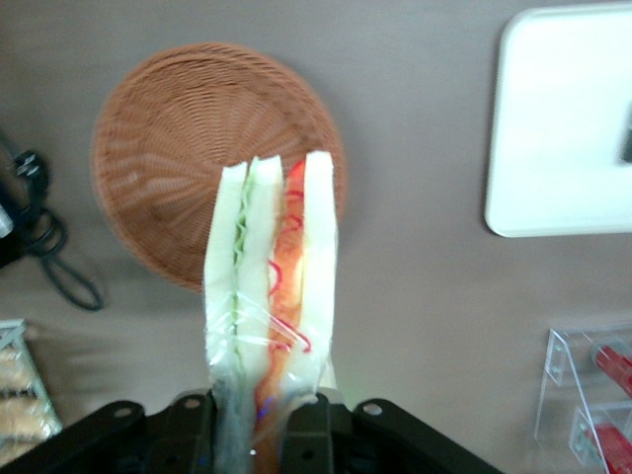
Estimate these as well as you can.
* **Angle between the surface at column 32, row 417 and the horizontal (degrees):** 2°
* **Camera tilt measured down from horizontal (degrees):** 70°
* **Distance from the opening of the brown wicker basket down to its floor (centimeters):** 5 cm
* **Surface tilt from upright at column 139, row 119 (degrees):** 37°
